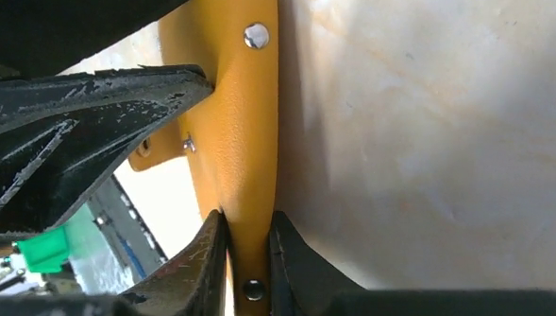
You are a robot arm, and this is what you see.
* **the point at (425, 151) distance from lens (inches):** 3.8
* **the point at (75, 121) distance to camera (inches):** 4.2
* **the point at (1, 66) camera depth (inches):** 5.2
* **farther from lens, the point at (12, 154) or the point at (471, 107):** point at (12, 154)
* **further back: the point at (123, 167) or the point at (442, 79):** point at (123, 167)
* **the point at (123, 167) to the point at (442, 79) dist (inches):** 11.1
